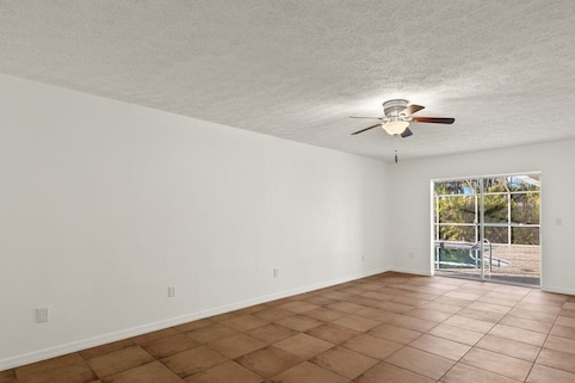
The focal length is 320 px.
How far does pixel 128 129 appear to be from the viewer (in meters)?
3.65

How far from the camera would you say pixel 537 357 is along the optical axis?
3.11 m

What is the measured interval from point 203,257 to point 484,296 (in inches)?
184

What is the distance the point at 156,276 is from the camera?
376cm

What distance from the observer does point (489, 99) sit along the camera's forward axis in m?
3.70

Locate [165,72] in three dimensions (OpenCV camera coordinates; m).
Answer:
(-1.11, -1.06, 2.91)

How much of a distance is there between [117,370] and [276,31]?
10.2ft

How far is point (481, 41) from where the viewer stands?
8.11 feet

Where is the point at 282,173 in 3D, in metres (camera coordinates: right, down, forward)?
(-0.11, -0.28, 5.41)

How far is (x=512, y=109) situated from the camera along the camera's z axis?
4.04 m

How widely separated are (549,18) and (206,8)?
2.18 m

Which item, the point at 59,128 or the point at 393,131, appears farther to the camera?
the point at 393,131

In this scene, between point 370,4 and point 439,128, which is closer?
point 370,4

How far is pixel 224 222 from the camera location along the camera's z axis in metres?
4.52

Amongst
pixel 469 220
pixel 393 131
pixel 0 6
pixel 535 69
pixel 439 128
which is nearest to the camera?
pixel 0 6

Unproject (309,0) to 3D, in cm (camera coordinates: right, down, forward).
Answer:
(12, -111, 197)

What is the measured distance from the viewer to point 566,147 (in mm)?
5744

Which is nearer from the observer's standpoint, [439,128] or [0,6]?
[0,6]

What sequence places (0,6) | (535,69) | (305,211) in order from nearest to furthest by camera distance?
1. (0,6)
2. (535,69)
3. (305,211)

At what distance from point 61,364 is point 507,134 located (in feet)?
21.5

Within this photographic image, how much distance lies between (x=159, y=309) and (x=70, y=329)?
0.93 meters

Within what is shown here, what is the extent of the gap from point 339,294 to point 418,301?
1.25m

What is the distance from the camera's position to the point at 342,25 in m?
2.24
